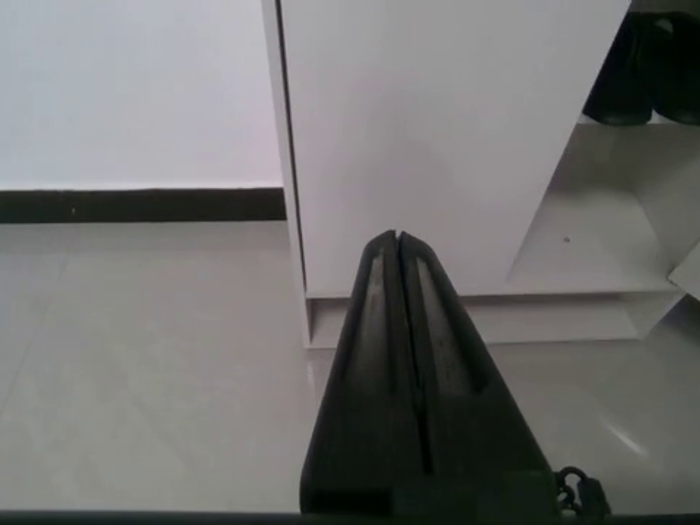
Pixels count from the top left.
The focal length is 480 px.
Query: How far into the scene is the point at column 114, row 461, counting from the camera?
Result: ~0.541 metres.
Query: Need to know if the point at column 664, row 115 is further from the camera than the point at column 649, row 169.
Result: No.
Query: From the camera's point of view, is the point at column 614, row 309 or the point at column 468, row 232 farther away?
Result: The point at column 614, row 309.
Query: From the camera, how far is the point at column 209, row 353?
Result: ~0.617 metres.
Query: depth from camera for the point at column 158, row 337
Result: ~0.629 metres.
